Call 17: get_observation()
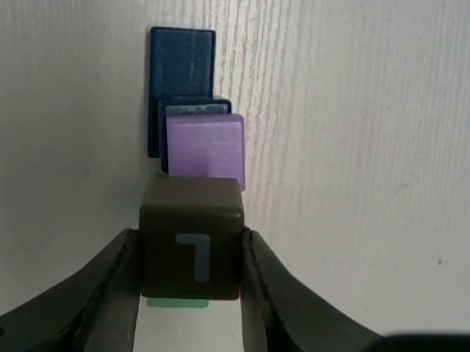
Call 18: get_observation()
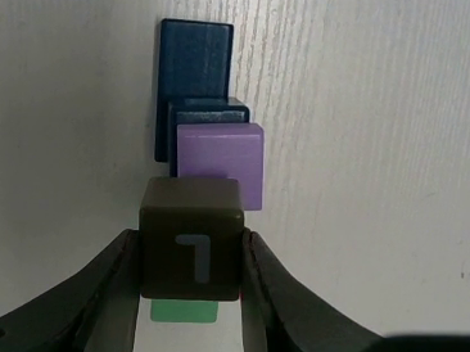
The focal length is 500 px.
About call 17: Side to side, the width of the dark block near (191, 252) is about 2.8 centimeters.
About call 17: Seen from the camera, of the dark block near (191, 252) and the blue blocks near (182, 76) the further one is the blue blocks.
